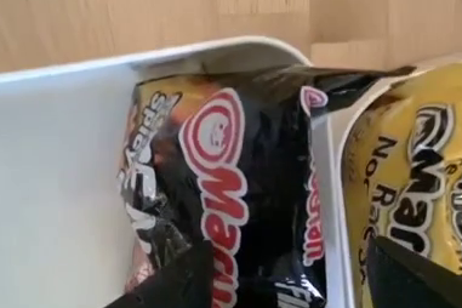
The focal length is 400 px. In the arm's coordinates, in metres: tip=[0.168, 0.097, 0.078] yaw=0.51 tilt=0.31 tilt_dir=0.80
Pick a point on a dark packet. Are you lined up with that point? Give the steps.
Dark packet: at (241, 218)
Going straight down, the gripper lands at: (288, 260)
Error right in the picture ≈ -0.015 m
Error up in the picture ≈ 0.015 m
Picture right, in the arm's axes = (cos(yaw), sin(yaw)) = (cos(0.51), sin(0.51)) = (0.873, 0.488)
Picture up, in the arm's axes = (-sin(yaw), cos(yaw)) = (-0.488, 0.873)
Move = error right × picture right + error up × picture up = -0.015 × (0.873, 0.488) + 0.015 × (-0.488, 0.873) = (-0.020, 0.006) m
New position = tip + move = (0.168, 0.097) + (-0.020, 0.006) = (0.148, 0.103) m
Distance to move = √((-0.020)² + 0.006²) = 0.021 m
Lined up (within 0.02 m)? 0.021 ≥ 0.02, so no
